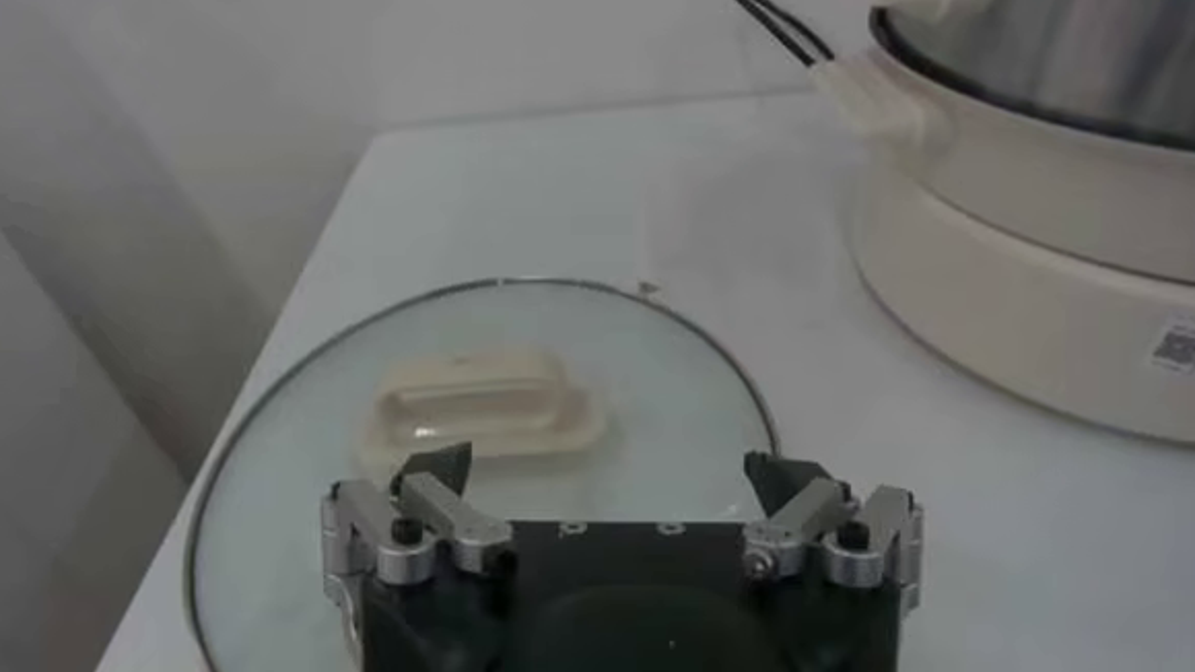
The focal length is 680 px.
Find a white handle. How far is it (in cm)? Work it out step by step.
Pixel: (474, 405)
Endpoints: (366, 427), (586, 391)
Apparent size = √((586 − 366)² + (427 − 391)²) = 223 px
Physical size ≈ 10.5 cm
Distance from the camera = focal length × physical size / apparent size = 680 × 10.5 / 223 = 32.0 cm
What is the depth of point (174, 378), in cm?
84.6
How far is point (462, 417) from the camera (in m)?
0.317
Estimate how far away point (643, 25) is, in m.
0.603
